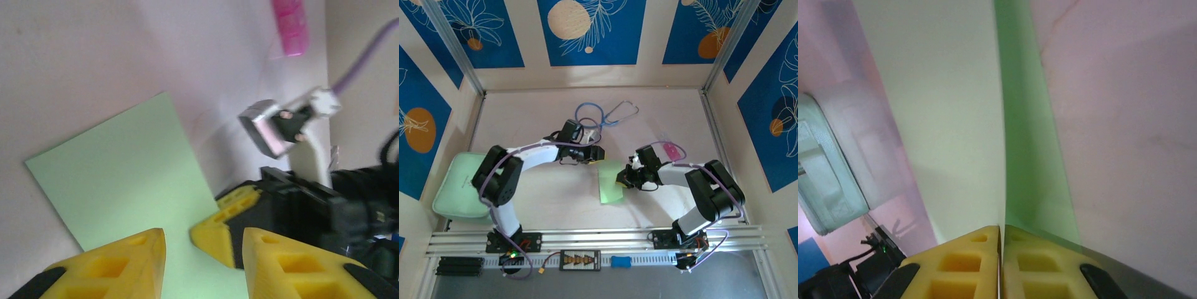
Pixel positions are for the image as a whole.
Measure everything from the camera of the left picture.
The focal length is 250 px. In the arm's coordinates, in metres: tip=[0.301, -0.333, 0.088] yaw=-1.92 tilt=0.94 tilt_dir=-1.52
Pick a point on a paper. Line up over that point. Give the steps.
Paper: at (118, 180)
Spot straight below the gripper: (96, 199)
Offset right in the image ~ 0.016 m
Offset up in the image ~ 0.009 m
Image right, in the arm's axes = (cos(yaw), sin(yaw)) = (cos(-1.92), sin(-1.92)) = (-0.342, -0.940)
Image up, in the arm's axes = (-sin(yaw), cos(yaw)) = (0.940, -0.342)
Move = offset right * image right + offset up * image up = 0.016 * (-0.342, -0.940) + 0.009 * (0.940, -0.342) = (0.003, -0.018) m
Target = tip + move = (0.301, -0.333) + (0.003, -0.018) = (0.304, -0.351) m
Distance to move = sqrt(0.003**2 + (-0.018)**2) = 0.018 m
Lined up to begin with (within 0.02 m)? 0.018 < 0.02, so yes
